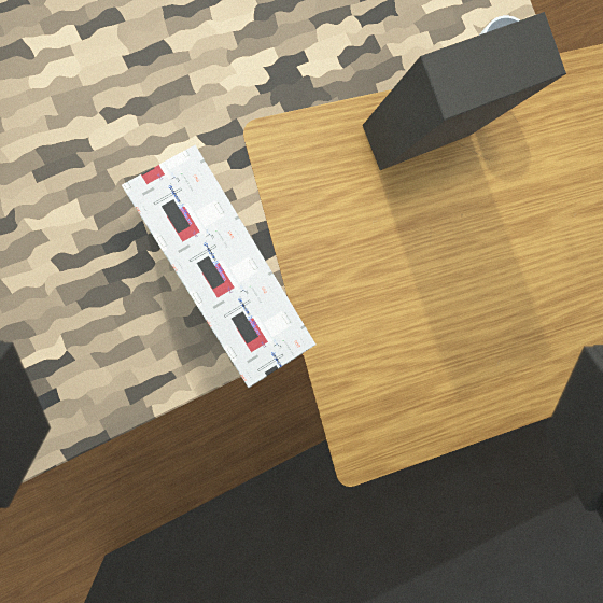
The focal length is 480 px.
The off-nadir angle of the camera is 10°.
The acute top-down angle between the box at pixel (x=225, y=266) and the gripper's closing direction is 58°.
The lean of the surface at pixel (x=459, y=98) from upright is 90°.
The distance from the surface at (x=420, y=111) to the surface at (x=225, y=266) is 20 centimetres.
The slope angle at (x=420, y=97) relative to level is 90°.
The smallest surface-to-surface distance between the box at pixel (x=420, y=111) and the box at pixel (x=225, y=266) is 16 centimetres.
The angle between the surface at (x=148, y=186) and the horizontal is 0°.
